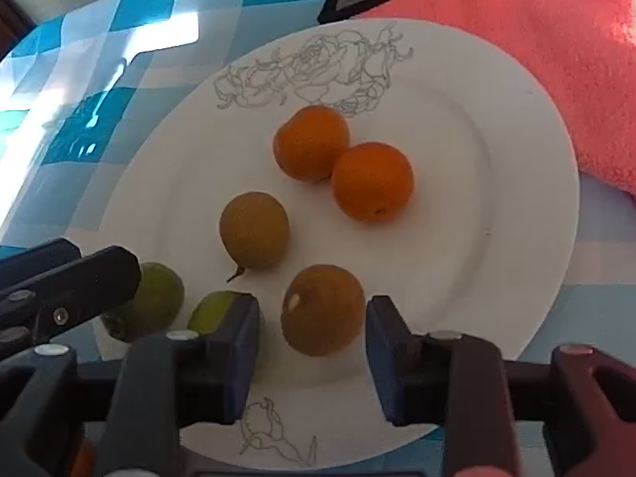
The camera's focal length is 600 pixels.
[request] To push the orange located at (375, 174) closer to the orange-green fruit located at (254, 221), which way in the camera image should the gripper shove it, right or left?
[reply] left
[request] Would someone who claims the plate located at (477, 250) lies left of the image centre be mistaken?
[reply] yes
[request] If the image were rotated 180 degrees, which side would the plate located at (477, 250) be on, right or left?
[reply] left
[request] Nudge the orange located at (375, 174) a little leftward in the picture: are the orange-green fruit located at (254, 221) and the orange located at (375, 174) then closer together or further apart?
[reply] closer together
